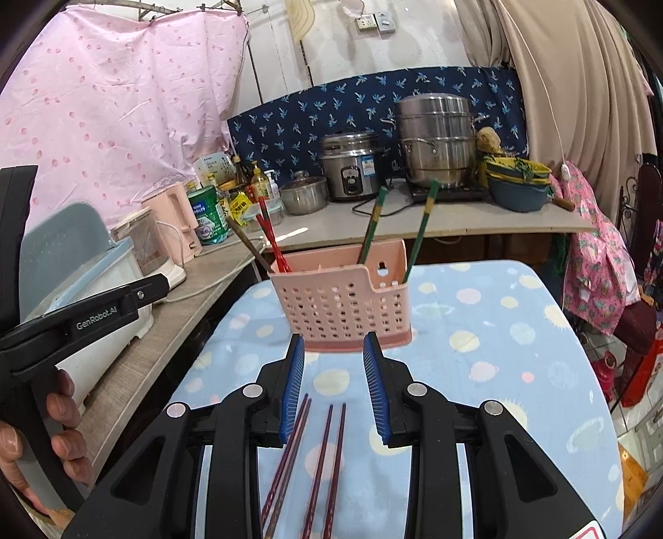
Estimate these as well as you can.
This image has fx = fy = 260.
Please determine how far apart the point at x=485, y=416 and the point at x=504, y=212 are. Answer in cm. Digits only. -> 80.2
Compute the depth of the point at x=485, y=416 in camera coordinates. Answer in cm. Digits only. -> 6.0
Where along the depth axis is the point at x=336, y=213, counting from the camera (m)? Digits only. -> 0.873
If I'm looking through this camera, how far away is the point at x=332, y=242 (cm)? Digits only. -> 68.9
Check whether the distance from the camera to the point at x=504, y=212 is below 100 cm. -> yep
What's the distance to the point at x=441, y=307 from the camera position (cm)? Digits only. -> 41.9
